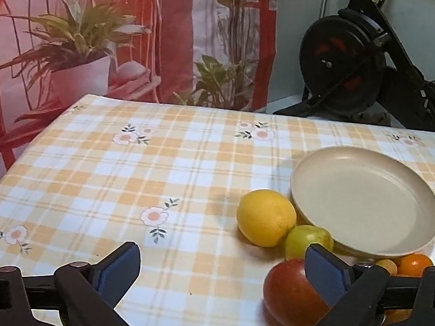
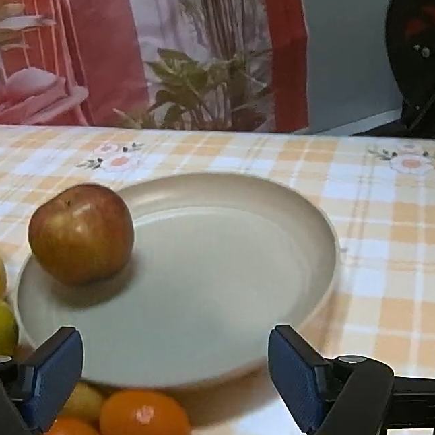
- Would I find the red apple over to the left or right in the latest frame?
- Left.
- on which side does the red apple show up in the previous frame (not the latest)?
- Right.
